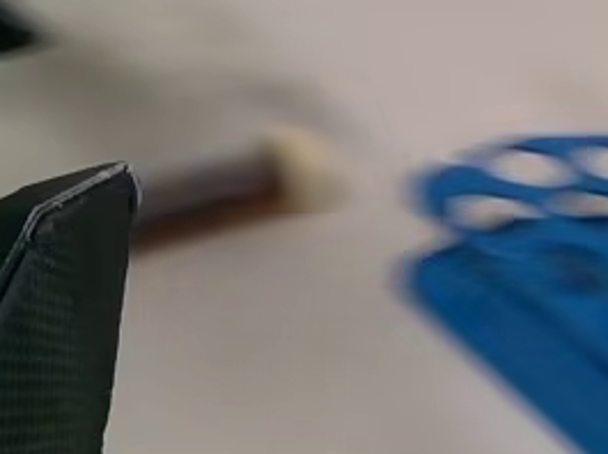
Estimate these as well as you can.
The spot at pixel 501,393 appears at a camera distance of 303 millimeters.
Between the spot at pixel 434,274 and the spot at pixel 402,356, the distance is 41 millimeters.
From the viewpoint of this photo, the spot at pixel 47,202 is 84 millimeters away.
